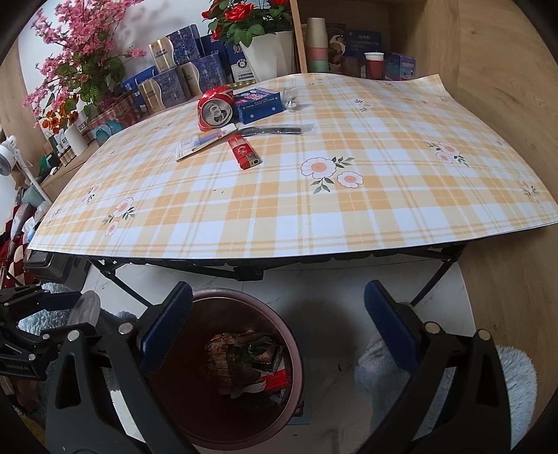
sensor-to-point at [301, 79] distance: 0.523 metres
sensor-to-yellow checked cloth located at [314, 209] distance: 0.189 metres
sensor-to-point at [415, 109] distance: 0.332 metres
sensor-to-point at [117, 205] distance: 0.254 metres
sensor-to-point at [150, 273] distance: 0.766 metres
